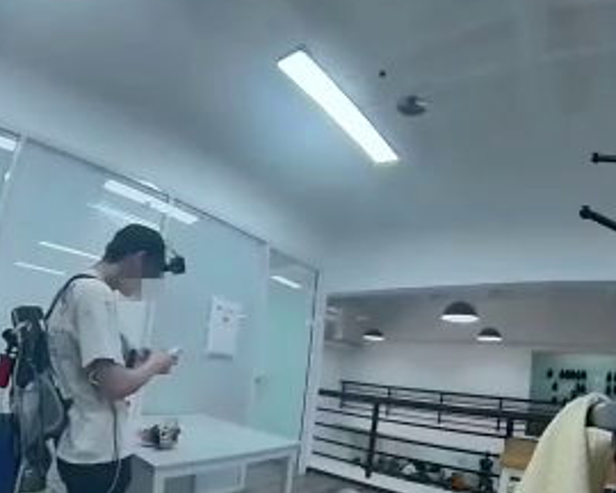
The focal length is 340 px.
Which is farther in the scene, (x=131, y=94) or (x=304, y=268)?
(x=304, y=268)

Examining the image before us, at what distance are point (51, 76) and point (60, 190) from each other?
76.2 centimetres

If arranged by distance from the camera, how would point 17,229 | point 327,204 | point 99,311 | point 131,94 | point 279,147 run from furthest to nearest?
point 327,204 > point 279,147 > point 131,94 > point 17,229 > point 99,311

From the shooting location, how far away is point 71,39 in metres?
1.931

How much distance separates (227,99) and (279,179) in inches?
36.65

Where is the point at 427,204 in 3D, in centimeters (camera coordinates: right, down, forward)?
(122.7, -45.9, 357.0)

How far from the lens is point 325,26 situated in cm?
245.7

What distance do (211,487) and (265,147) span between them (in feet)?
10.055

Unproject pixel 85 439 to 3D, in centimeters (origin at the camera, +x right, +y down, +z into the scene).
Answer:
(-64.6, 53.1, 76.1)

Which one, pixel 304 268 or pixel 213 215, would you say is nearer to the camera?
pixel 213 215

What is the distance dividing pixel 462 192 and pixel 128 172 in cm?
296.2

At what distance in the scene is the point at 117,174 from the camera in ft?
6.992

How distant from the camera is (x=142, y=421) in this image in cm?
182.0

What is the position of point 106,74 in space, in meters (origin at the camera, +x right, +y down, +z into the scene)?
(-1.329, -1.255, 2.125)

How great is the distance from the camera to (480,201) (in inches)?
128.42

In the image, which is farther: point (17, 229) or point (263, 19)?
point (263, 19)

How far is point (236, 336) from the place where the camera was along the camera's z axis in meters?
2.739

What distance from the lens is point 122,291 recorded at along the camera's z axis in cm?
110.6

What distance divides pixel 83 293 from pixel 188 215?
1.732m

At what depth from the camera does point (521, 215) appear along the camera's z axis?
299.9 centimetres

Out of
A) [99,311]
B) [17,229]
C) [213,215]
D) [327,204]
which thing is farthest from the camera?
[327,204]

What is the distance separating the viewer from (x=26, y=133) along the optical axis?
1.669m

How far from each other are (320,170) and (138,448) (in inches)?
122.05
